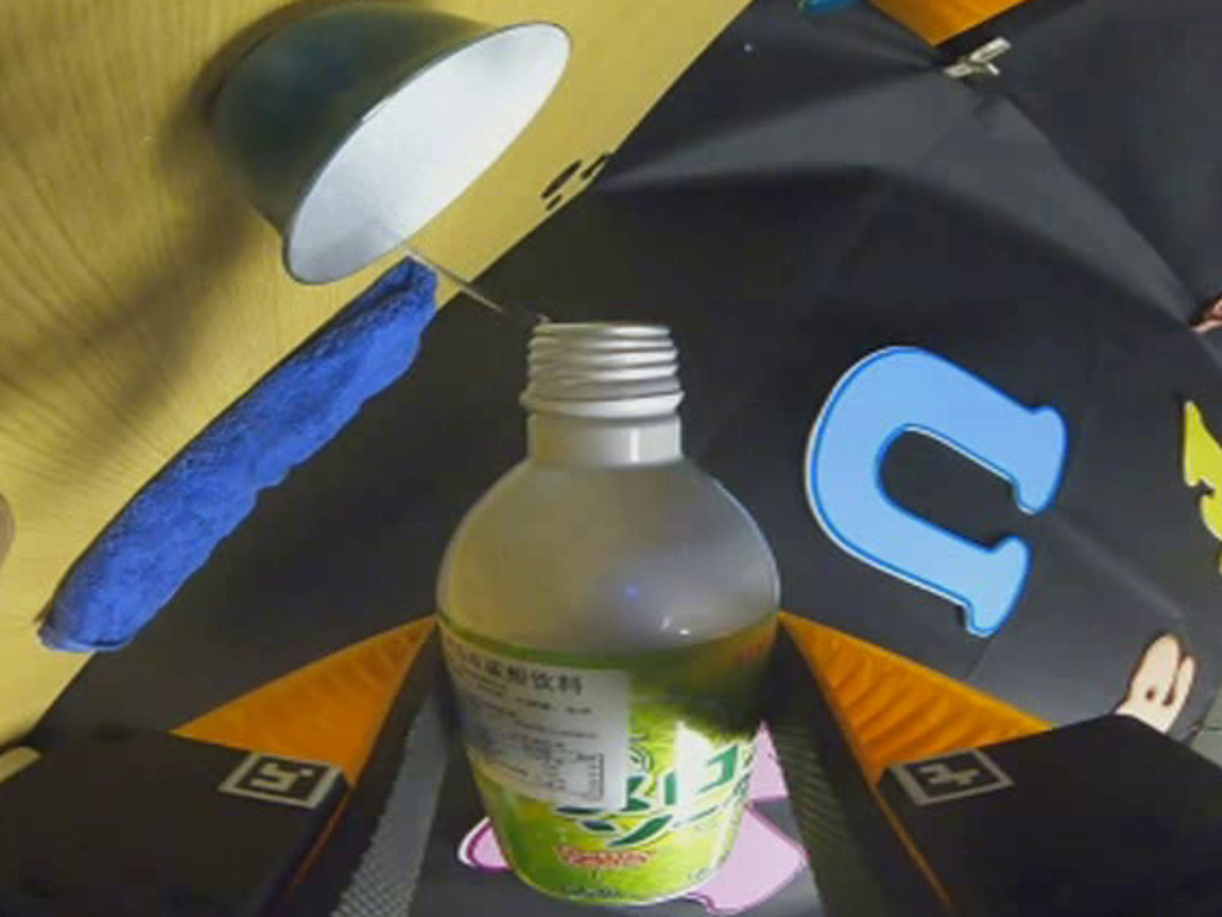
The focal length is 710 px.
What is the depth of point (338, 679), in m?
0.117
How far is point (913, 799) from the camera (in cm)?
7.0
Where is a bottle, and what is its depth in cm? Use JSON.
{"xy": [609, 562], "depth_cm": 11.0}
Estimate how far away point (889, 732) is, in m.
0.093
